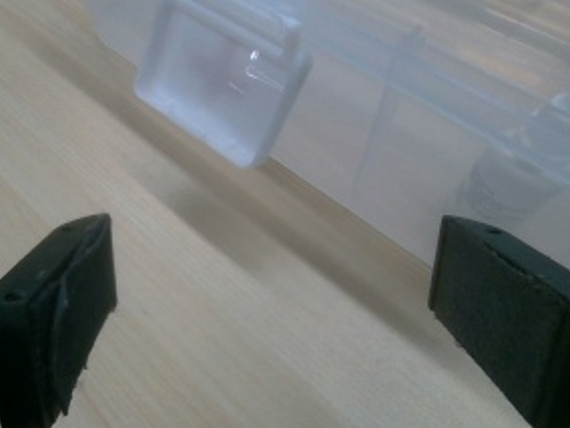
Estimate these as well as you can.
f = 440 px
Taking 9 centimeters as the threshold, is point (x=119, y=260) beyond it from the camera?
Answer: yes
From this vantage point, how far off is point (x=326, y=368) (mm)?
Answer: 186 millimeters
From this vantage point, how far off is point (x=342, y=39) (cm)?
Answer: 13.9 centimeters
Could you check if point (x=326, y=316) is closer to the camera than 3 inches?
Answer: no
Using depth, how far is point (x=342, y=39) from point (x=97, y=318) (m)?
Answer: 0.109 meters
